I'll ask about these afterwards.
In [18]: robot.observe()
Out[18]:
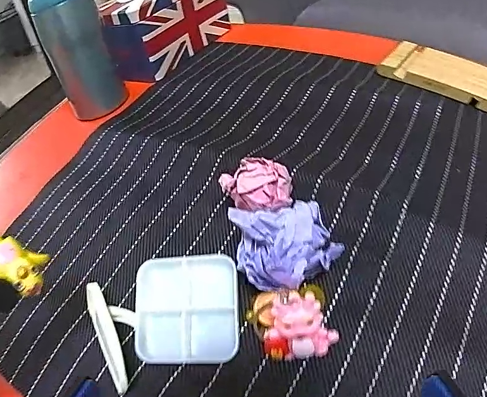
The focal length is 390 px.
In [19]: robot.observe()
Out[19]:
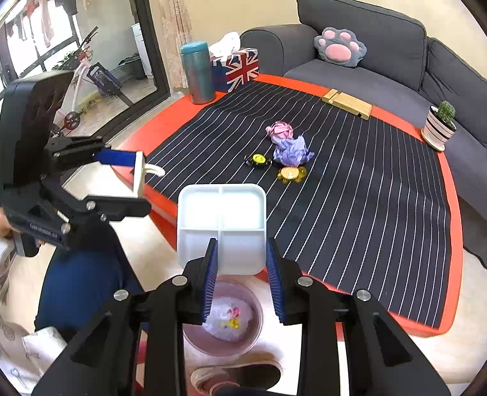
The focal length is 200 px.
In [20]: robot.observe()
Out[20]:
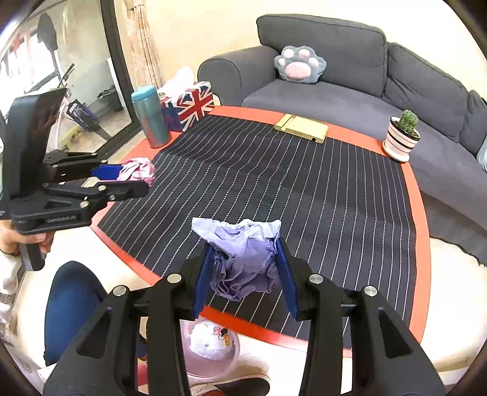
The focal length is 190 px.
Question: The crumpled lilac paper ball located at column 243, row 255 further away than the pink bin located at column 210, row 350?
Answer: no

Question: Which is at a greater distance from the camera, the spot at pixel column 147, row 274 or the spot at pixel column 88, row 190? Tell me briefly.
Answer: The spot at pixel column 147, row 274 is deeper.

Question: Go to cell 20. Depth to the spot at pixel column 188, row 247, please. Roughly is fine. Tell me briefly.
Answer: It's 10 inches away.

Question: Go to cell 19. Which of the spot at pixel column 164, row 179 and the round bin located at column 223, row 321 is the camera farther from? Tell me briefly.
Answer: The round bin located at column 223, row 321 is further.

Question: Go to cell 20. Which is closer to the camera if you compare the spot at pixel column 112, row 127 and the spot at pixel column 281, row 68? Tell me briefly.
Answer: The spot at pixel column 281, row 68 is closest.

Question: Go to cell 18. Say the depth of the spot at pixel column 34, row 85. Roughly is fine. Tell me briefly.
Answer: Its depth is about 68 inches.

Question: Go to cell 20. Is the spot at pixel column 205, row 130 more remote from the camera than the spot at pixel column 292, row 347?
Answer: yes

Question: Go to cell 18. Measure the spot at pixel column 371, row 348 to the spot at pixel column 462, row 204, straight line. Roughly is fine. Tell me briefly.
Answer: My estimate is 5 inches.

